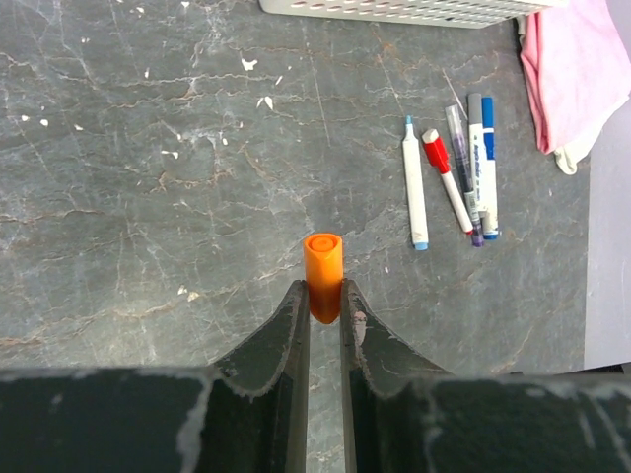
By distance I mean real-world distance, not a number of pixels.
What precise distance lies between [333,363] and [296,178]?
0.134m

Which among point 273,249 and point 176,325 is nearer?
point 176,325

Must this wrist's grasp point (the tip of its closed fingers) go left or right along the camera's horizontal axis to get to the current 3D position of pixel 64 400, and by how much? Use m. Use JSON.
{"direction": "left", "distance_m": 0.023}

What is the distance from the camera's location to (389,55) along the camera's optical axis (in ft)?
1.124

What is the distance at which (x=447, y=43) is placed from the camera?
393 mm

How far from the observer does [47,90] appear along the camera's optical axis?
0.646ft

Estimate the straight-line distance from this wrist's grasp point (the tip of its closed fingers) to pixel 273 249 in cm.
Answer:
12.9

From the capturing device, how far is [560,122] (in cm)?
50.7

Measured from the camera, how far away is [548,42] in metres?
0.468

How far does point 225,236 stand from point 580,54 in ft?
1.674

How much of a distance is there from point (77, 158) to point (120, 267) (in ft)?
0.184

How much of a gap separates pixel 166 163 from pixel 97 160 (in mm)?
34

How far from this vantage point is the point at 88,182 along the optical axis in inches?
8.17

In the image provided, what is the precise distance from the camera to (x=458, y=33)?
1.332 ft

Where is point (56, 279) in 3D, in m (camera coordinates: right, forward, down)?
(-0.119, 0.200, 0.020)

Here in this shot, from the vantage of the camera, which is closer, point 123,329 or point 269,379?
point 269,379

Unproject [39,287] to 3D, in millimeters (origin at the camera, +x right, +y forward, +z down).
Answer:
(-124, 196, 23)

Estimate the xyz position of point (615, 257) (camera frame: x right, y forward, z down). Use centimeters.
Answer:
(46.4, 63.6, 3.3)

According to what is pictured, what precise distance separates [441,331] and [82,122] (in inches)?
12.88

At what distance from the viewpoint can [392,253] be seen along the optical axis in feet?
1.140

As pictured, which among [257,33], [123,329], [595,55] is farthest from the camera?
[595,55]

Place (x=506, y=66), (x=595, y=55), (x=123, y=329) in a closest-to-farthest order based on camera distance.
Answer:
1. (x=123, y=329)
2. (x=506, y=66)
3. (x=595, y=55)

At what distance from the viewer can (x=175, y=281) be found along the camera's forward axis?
0.235 metres

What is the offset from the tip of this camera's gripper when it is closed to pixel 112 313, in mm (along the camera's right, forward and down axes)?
(-104, 66, 20)

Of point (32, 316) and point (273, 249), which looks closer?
point (32, 316)

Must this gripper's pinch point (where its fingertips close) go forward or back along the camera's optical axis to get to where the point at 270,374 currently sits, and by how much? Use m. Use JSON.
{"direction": "back", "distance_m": 0.076}
